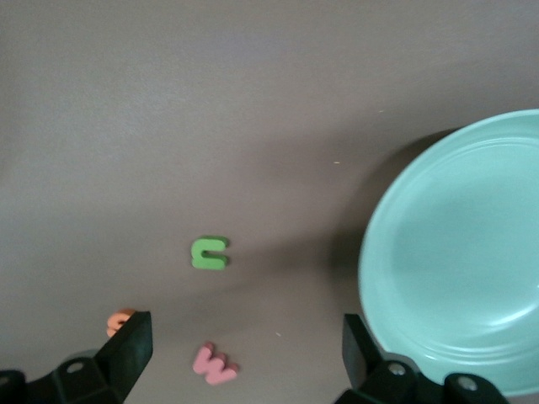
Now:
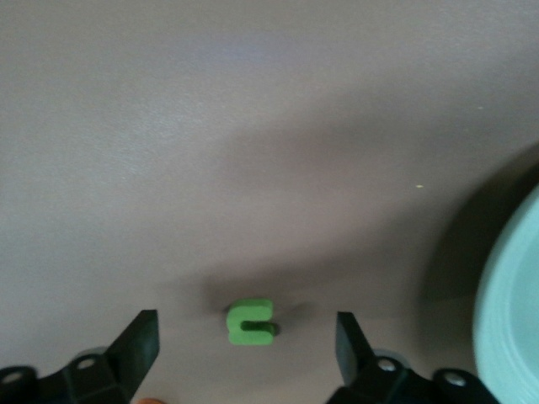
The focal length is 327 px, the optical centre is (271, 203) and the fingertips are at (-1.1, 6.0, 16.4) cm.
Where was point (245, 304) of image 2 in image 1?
[206, 238]
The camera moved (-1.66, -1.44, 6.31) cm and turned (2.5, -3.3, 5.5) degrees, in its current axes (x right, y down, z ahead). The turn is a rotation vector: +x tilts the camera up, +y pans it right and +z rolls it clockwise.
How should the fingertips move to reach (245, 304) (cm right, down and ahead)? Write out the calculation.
Same point in image 1: (206, 238)
Lens distortion: small
Without the rotation = (206, 238) rotated by (-2.5, 3.3, -5.5) degrees = (229, 257)
Disparity in y = 257 − 304 = -47 px
Pixels from centre = 257 − 203 = 54 px
Depth = (focal length × move down − pixels from centre × move ahead) / disparity = (327 × (-1.44) − 54 × 6.31) / (-47) = (-470.88 − 340.74) / (-47) = -811.62 / (-47) = 17.3 cm
Right of the camera = (x − centre x) × depth / focal length = (245 − 271) × 17.3 / 327 = -1.4 cm
Down from the camera = (y − centre y) × depth / focal length = (304 − 203) × 17.3 / 327 = 5.3 cm
From the fingertips = (right, down, depth) − fingertips = (-1.4, 5.3, 17.3) − (-1.1, 6.0, 16.4) = (-0.3, -0.7, 0.9) cm
Would the fingertips close on that exact spot? maybe
